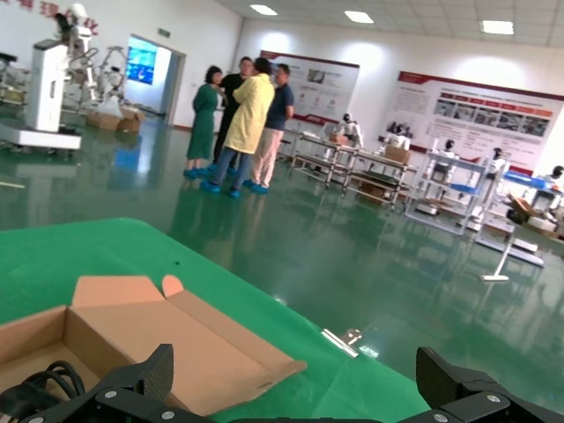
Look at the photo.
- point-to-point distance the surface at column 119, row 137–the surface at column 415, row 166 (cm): 445
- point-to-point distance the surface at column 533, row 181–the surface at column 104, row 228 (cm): 461
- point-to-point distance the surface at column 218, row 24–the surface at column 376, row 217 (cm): 456
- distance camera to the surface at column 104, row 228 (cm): 78
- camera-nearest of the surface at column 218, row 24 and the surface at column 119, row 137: surface at column 119, row 137
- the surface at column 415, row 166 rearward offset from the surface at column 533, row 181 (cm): 103
